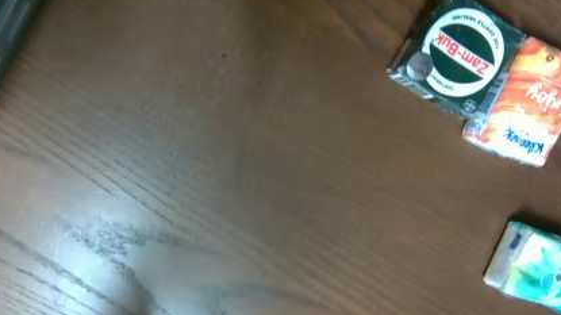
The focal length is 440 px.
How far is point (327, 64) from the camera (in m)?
0.310
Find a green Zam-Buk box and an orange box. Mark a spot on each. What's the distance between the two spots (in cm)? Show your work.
Green Zam-Buk box: at (460, 45), depth ≈ 28.7 cm
Orange box: at (548, 79), depth ≈ 28.7 cm
Gap across the image ≈ 6.3 cm
Depth gap = 28.7 - 28.7 = 0.0 cm
Straight-line distance = √(gap across the image² + depth gap²) = √(6.3² + 0.0²) = 6.3 cm
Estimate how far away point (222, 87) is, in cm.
31.1
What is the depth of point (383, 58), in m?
0.311
